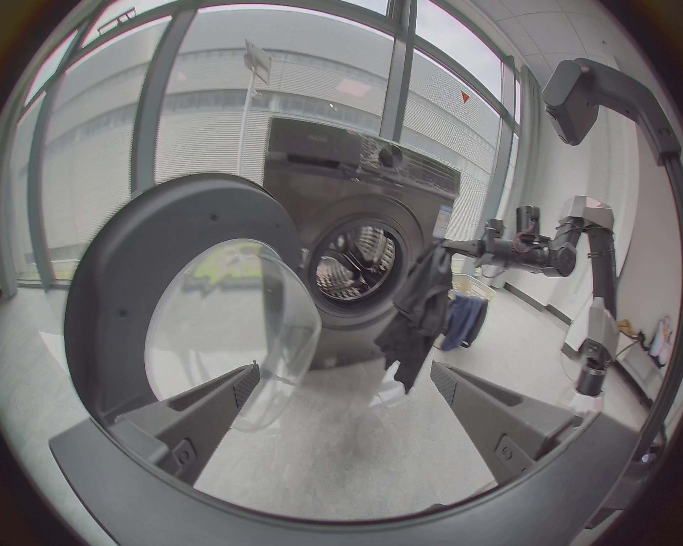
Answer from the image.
<question>Which is at a greater distance from the camera, the surface at (171, 272) or the surface at (461, 139)?</question>
<answer>surface at (461, 139)</answer>
<question>How far does the camera sit from the surface at (314, 145)? Answer in millimeters. Number only.</question>
<answer>353</answer>
<question>Checking: how far is the surface at (508, 307) from my camera right now? Answer in millimeters. Number only.</question>
<answer>1551</answer>
<question>Distance from the surface at (508, 307) to the surface at (461, 139)? Answer in millimeters. Number only.</question>
<answer>1761</answer>
<question>What's the z-distance of the surface at (236, 194) from the camera? Answer in millimeters. Number only.</question>
<answer>193</answer>
<question>Depth reading at the surface at (342, 412)? Answer in millimeters. Number only.</question>
<answer>576</answer>
<question>Distance, the surface at (342, 412) to the surface at (171, 272)? Answer in millimeters. Number only.</question>
<answer>693</answer>
<question>i need the depth for the surface at (458, 320)
Answer in millimeters. Number only.</question>
<answer>778</answer>
